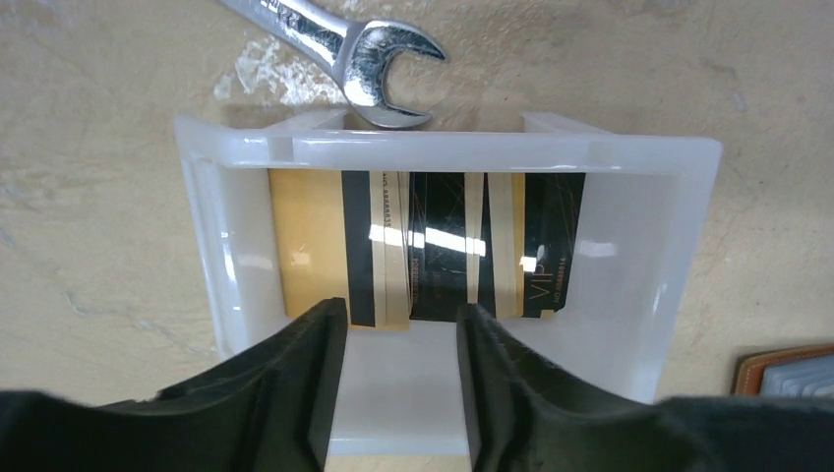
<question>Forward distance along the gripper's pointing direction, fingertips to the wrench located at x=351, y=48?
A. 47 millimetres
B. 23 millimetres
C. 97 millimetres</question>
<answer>C. 97 millimetres</answer>
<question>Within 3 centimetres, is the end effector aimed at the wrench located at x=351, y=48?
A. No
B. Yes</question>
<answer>A. No</answer>
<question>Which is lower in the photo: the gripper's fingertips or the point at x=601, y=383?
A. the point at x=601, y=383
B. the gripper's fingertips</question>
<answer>A. the point at x=601, y=383</answer>
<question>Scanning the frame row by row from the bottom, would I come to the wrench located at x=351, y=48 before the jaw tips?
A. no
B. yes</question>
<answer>A. no</answer>
